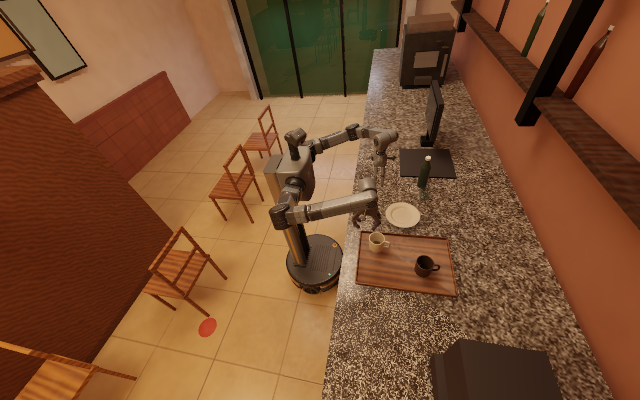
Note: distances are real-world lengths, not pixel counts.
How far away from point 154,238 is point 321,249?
1.99 meters

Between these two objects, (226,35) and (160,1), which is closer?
(160,1)

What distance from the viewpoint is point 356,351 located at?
1.14 meters

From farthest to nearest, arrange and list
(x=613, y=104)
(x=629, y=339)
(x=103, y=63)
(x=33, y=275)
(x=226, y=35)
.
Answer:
(x=226, y=35) → (x=103, y=63) → (x=33, y=275) → (x=613, y=104) → (x=629, y=339)

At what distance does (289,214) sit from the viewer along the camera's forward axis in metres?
1.12

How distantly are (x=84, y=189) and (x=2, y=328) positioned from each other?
1100 mm

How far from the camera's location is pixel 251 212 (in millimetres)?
3414

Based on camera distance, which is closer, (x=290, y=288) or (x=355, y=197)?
(x=355, y=197)

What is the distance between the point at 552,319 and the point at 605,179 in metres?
0.67

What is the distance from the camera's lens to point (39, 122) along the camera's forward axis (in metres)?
1.85

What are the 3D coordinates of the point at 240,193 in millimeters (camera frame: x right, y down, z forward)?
(-942, -77, 2906)

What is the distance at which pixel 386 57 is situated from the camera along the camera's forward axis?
3795mm

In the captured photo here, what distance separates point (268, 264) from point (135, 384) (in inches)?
59.02

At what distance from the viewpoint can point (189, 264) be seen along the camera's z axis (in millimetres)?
2339

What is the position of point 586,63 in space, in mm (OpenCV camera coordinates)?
(1290, -660, 1187)

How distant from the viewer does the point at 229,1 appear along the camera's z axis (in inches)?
185.97

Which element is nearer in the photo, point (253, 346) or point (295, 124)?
point (253, 346)

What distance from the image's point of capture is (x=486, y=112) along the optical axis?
91.63 inches

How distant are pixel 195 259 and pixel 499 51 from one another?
3.12 meters

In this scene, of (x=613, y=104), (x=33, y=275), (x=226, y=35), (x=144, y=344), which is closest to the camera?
(x=613, y=104)

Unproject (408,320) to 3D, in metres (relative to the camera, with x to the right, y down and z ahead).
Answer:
(0.434, 0.591, 1.203)

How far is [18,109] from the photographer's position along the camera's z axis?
5.708 ft

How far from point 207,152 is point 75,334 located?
3240mm
